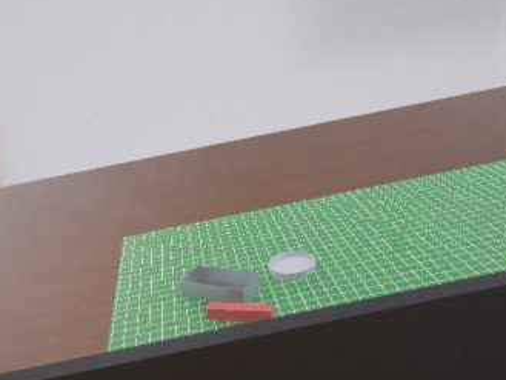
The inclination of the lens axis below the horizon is 20 deg.
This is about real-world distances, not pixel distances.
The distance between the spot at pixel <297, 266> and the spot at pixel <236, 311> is 19.8 centimetres.
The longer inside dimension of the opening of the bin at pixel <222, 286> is 13.4 centimetres.
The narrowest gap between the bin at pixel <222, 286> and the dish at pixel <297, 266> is 3.9 centimetres.
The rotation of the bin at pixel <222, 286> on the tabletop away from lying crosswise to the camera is 25 deg.
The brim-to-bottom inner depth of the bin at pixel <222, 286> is 3.0 centimetres.
